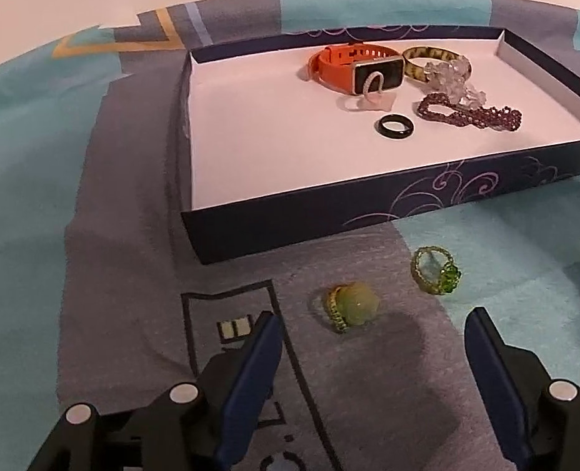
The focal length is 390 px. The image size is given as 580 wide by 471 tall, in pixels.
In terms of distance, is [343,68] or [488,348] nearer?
[488,348]

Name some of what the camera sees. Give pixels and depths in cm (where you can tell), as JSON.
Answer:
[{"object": "dark beaded bracelet", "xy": [468, 114]}, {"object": "pale green stone ring", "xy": [351, 307]}, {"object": "green beaded ring", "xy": [434, 268]}, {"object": "navy box", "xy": [412, 200], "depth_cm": 17.0}, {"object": "black ring", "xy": [395, 125]}, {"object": "orange watch", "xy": [353, 65], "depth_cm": 24.0}]

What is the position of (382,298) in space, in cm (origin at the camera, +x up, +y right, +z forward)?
(-2.6, 3.7, 15.2)

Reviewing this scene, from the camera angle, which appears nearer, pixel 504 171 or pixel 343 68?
pixel 504 171

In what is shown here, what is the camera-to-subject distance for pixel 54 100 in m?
0.316

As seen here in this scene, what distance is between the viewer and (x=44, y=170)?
9.18 inches

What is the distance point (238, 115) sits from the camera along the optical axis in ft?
0.809

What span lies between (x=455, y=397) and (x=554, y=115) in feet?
0.798

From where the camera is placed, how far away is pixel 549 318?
13.5 centimetres

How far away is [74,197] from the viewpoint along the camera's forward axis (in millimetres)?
209

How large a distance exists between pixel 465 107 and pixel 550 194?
9.1 centimetres

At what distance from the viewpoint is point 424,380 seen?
127 mm

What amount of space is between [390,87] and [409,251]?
0.149m

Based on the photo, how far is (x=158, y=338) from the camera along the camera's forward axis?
146mm

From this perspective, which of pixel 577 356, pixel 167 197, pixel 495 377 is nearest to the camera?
pixel 495 377

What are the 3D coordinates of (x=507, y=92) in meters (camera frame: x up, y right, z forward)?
(0.118, 0.173, 0.261)

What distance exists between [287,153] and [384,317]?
0.113 m

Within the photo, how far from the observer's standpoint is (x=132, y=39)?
32.3 cm
